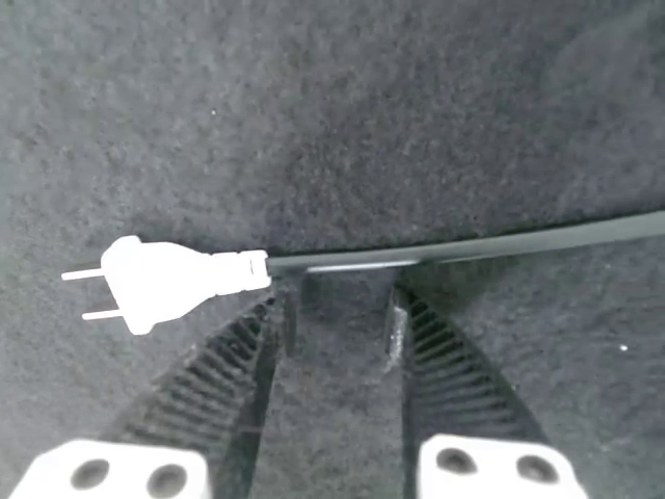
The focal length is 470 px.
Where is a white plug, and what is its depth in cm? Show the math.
Position in the image: (158, 281)
Edges: (155, 242), (183, 315)
Apparent span = √((183 - 155)² + (315 - 242)²) = 78 px
Physical span ≈ 2.4 cm
Distance from the camera = focal length · physical span / apparent span = 470 · 2.4 / 78 = 14.5 cm
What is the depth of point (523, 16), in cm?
10.6
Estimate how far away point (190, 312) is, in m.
0.150
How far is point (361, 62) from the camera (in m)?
0.115
